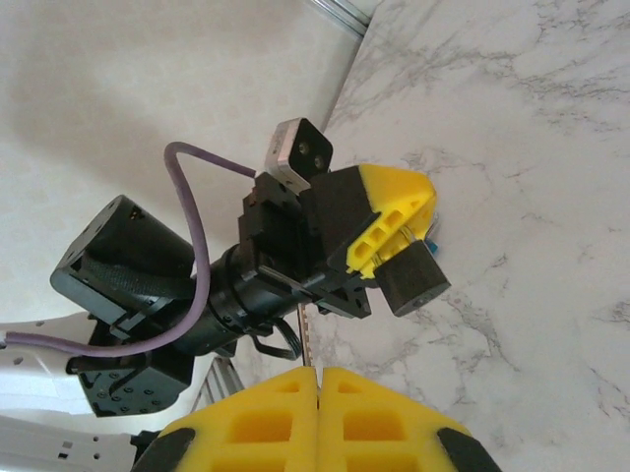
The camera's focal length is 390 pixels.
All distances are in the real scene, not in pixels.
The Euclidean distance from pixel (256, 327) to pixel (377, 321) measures 6.5 inches.
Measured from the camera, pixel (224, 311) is 9.5 inches away.
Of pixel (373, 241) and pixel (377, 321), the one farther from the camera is pixel (377, 321).
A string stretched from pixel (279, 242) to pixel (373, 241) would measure 2.0 inches.
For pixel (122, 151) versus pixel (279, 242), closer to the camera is pixel (279, 242).
